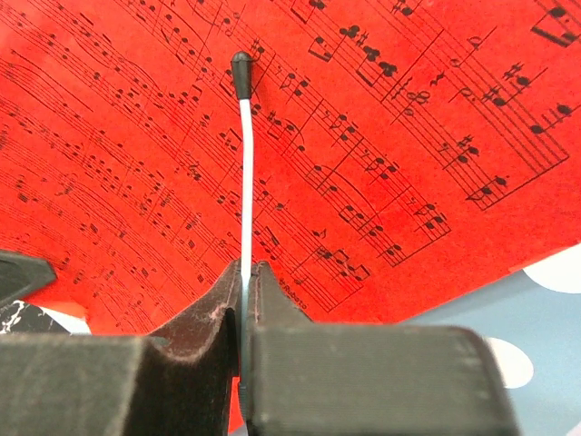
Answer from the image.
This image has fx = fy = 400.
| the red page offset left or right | Right: 5 centimetres. |
